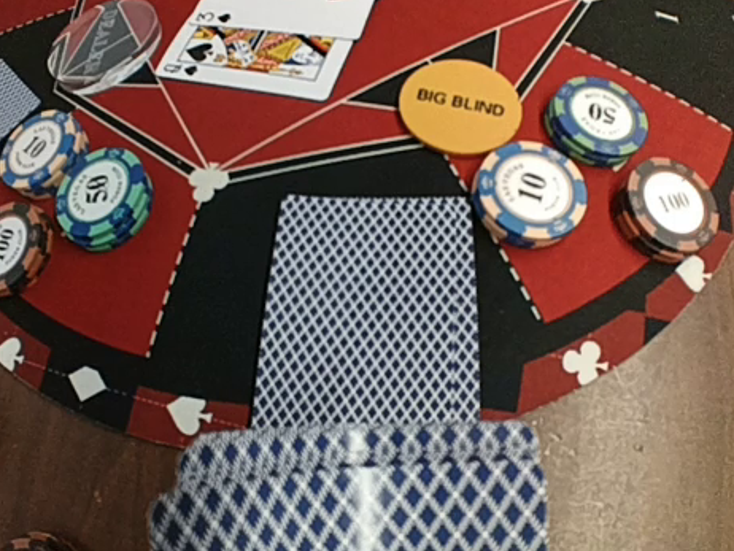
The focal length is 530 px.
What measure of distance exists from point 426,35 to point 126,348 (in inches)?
7.05

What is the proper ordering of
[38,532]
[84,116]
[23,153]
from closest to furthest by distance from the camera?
[38,532]
[23,153]
[84,116]

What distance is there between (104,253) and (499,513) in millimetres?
176

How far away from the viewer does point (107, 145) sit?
209mm

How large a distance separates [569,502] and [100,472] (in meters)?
0.158

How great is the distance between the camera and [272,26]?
0.225 meters

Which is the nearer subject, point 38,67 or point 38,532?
point 38,532

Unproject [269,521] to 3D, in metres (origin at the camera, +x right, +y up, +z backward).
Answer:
(-0.012, -0.030, -0.060)

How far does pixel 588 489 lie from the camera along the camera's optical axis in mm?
152

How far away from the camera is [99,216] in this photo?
0.602ft

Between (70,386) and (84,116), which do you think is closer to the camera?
(70,386)

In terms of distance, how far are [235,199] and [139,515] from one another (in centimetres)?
11.8

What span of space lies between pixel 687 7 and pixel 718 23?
0.065 ft

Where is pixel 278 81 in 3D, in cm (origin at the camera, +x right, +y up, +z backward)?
(-3.7, 8.2, -21.4)

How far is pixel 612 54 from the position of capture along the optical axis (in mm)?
216

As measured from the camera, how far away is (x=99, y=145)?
210 mm

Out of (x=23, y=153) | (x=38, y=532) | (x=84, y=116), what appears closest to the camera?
(x=38, y=532)

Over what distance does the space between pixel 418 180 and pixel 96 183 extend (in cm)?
12.5

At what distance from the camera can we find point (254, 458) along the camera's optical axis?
65mm

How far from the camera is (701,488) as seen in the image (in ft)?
0.487

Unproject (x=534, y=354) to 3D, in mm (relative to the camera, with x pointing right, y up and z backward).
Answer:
(55, -26, -168)

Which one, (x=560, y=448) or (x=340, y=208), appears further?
(x=340, y=208)

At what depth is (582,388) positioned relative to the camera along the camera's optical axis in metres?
0.164
